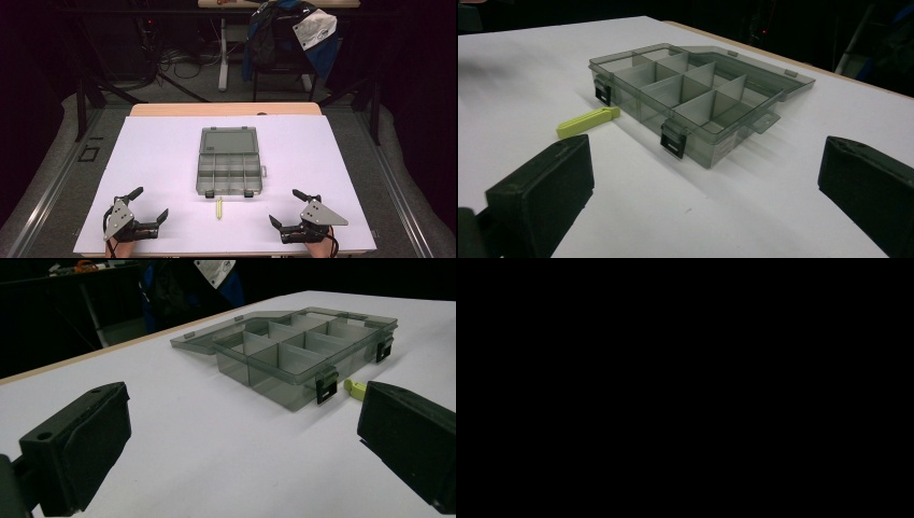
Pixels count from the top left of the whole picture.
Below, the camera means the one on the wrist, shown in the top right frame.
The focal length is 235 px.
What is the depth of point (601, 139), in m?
0.23
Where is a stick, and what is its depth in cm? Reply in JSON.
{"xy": [587, 122], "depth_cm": 23.6}
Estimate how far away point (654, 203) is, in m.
0.18
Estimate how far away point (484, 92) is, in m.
0.28
